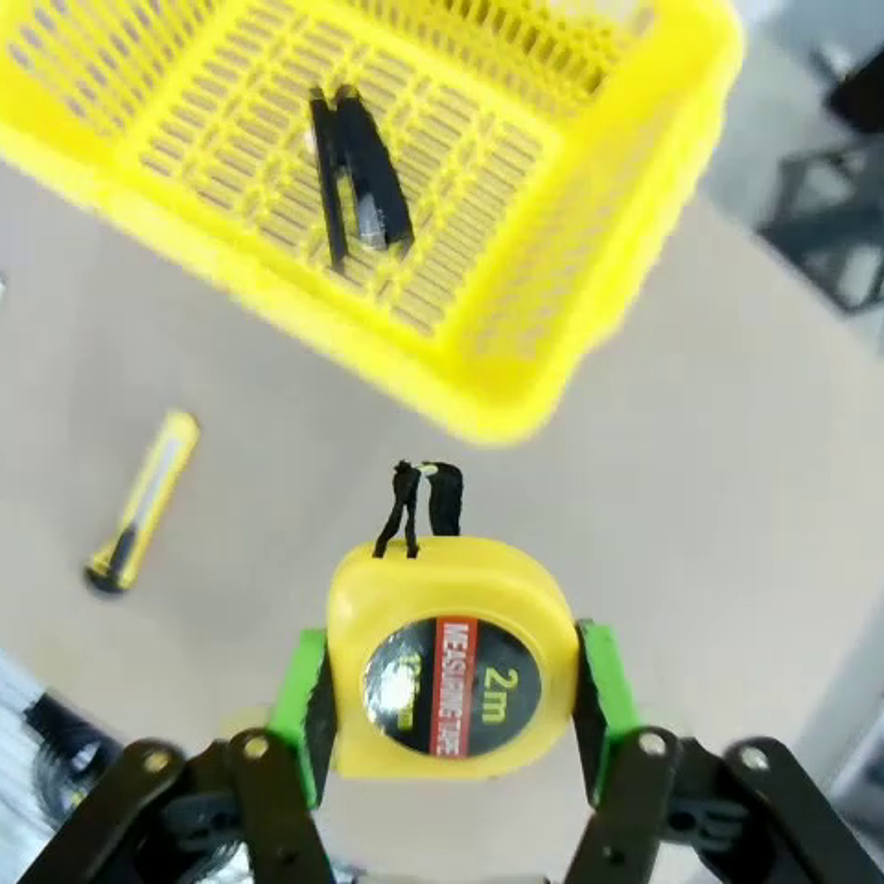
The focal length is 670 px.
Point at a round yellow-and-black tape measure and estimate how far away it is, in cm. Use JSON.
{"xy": [448, 667], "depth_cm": 12.5}
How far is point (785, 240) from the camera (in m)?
1.323
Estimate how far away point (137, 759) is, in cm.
9.3
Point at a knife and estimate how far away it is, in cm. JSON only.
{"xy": [140, 505], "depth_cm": 43.1}
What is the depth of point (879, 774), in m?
1.586
